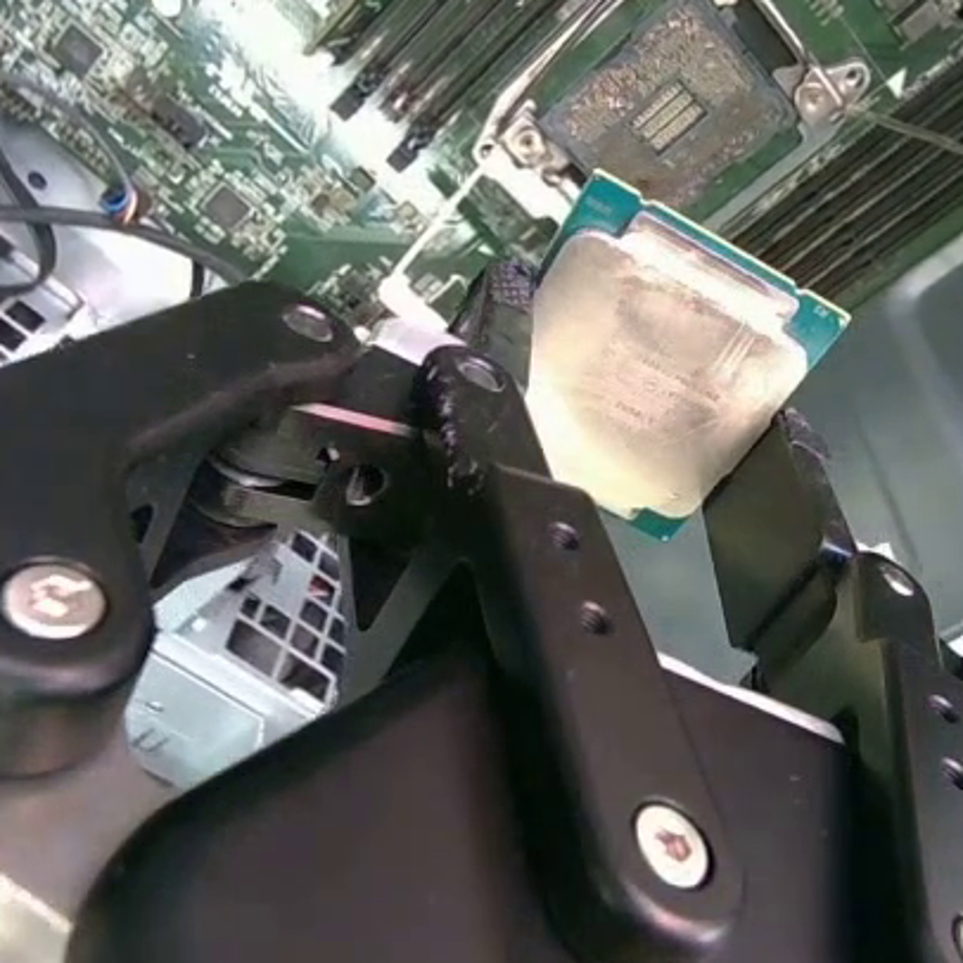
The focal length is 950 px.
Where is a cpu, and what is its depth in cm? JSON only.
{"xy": [677, 366], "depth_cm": 14.3}
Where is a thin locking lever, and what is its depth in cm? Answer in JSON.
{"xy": [938, 138], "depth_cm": 27.9}
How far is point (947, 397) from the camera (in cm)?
25.9
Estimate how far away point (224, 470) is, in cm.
9.8
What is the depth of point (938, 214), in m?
0.291
